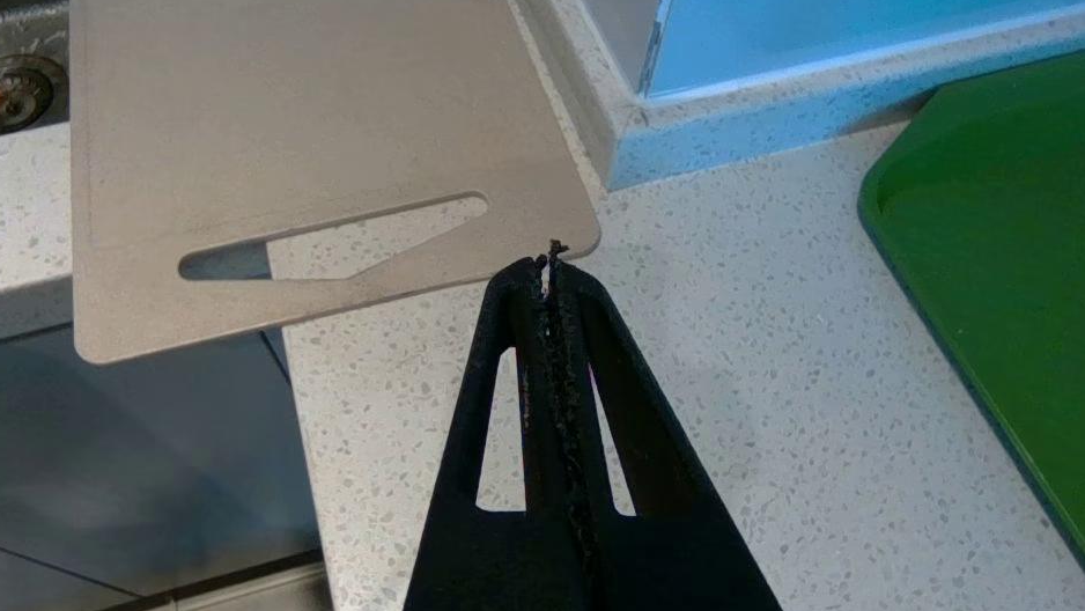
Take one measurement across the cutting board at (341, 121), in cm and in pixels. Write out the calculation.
Physical size ≈ 25.3 cm
Endpoints: (72, 127), (554, 118)
Size in pixels = √((554 - 72)² + (127 - 118)²) = 482 px
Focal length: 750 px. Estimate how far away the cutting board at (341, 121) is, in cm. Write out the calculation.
Distance = focal length · physical size / size in pixels = 750 · 25.3 / 482 = 39.4 cm
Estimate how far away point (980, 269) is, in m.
0.361
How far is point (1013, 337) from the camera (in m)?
0.345
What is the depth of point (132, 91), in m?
0.400
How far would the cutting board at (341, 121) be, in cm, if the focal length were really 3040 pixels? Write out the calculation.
Distance = focal length · physical size / size in pixels = 3040 · 25.3 / 482 = 159.6 cm
